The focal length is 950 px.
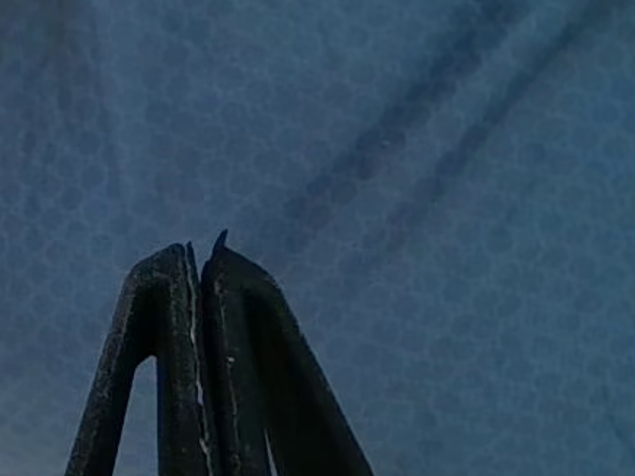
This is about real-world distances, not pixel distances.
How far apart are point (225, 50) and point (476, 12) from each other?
6.7 cm

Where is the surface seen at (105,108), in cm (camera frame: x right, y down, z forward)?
(-5.9, -3.6, 26.1)

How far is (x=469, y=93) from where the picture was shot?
263 millimetres

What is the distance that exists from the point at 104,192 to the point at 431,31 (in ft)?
0.320

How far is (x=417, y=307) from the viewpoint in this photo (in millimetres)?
265

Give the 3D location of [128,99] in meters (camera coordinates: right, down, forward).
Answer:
(-0.053, -0.038, 0.262)

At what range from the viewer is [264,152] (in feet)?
0.858

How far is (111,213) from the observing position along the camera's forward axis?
263mm

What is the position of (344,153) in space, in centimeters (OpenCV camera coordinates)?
(0.6, -2.2, 26.2)

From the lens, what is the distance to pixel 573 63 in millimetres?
278

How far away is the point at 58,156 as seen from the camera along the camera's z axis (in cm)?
26.4

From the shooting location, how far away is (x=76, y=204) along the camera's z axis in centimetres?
26.4

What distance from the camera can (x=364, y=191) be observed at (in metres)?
0.260

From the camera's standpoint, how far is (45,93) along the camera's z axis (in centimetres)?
26.5
